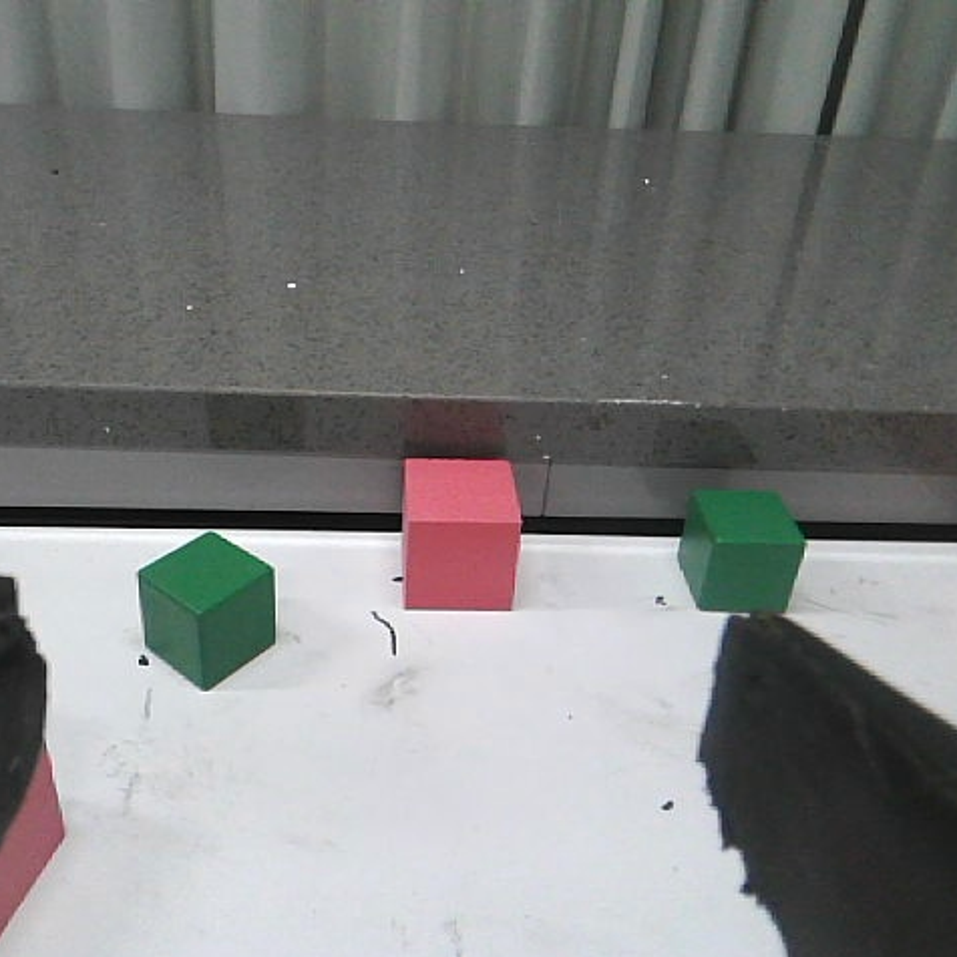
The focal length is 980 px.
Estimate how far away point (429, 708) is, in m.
0.472
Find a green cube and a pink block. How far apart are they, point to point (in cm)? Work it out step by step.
Green cube: at (210, 592), depth ≈ 46.5 cm
Pink block: at (461, 501), depth ≈ 51.7 cm
Offset across the image ≈ 12.8 cm
Depth offset = 51.7 - 46.5 = 5.2 cm
Distance = √(offset across the image² + depth offset²) = √(12.8² + 5.2²) = 13.8 cm
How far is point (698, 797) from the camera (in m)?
0.433
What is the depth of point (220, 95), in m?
1.063
